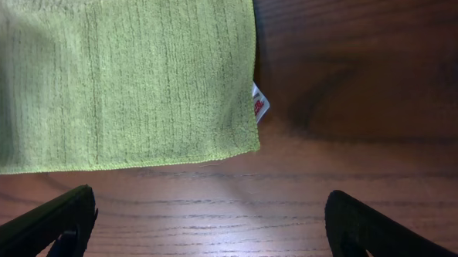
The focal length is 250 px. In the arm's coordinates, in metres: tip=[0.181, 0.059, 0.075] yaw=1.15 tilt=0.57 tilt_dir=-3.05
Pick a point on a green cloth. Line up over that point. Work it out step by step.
Green cloth: pixel (112, 60)
Going straight down, the gripper lands at: (246, 173)
Error right in the image ≈ -0.117 m
Error up in the image ≈ 0.092 m
Image right, in the arm's axes = (cos(yaw), sin(yaw)) = (cos(1.15), sin(1.15)) = (0.408, 0.913)
Image up, in the arm's axes = (-sin(yaw), cos(yaw)) = (-0.913, 0.408)
Move = error right × image right + error up × image up = -0.117 × (0.408, 0.913) + 0.092 × (-0.913, 0.408) = (-0.132, -0.069) m
New position = tip + move = (0.181, 0.059) + (-0.132, -0.069) = (0.049, -0.010) m
Length of the move = √((-0.132)² + (-0.069)²) = 0.149 m
Already lined up (within 0.02 m)? 0.149 ≥ 0.02, so no
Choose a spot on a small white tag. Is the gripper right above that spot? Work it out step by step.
Small white tag: pixel (261, 103)
Going straight down, the gripper lands at: (246, 173)
Error right in the image ≈ 0.011 m
Error up in the image ≈ 0.050 m
Image right, in the arm's axes = (cos(yaw), sin(yaw)) = (cos(1.15), sin(1.15)) = (0.408, 0.913)
Image up, in the arm's axes = (-sin(yaw), cos(yaw)) = (-0.913, 0.408)
Move = error right × image right + error up × image up = 0.011 × (0.408, 0.913) + 0.050 × (-0.913, 0.408) = (-0.041, 0.030) m
New position = tip + move = (0.181, 0.059) + (-0.041, 0.030) = (0.140, 0.089) m
Length of the move = √((-0.041)² + 0.030²) = 0.051 m
Lined up (within 0.02 m)? 0.051 ≥ 0.02, so no
